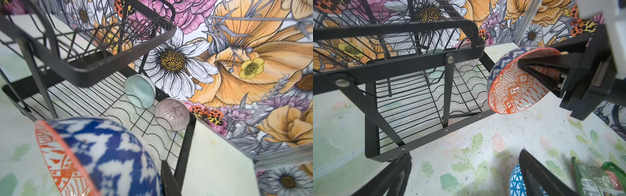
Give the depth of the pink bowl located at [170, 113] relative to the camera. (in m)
0.399 m
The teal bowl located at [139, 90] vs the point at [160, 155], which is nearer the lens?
the point at [160, 155]
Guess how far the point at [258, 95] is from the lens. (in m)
0.369 m
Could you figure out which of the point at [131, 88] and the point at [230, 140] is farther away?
the point at [230, 140]
